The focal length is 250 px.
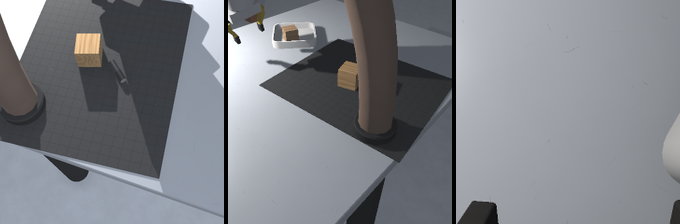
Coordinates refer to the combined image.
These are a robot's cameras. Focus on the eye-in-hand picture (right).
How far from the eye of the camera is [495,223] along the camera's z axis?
0.080 meters

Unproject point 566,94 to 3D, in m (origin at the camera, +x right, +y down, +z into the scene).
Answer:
(-0.001, -0.011, 0.160)

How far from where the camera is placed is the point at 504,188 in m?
0.149

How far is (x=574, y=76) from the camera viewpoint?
162 millimetres

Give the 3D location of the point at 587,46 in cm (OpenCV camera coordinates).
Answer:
(1.3, -4.4, 16.5)

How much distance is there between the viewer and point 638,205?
0.542ft

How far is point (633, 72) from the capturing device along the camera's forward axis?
0.560 ft

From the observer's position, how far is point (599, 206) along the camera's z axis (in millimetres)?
160

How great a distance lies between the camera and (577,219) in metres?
0.156

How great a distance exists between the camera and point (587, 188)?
6.25 inches

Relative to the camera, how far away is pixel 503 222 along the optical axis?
0.481 ft
